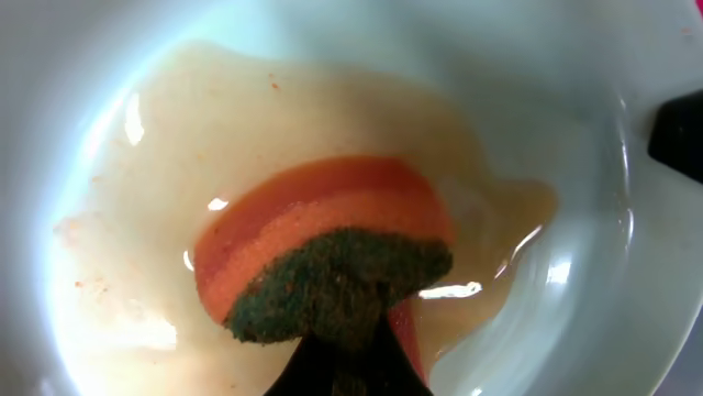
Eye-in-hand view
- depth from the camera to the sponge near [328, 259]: 0.090 meters
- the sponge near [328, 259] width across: 0.043 meters
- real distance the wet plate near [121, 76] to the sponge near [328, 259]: 0.060 meters
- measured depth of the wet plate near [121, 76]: 0.070 meters
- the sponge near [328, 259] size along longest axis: 0.065 meters
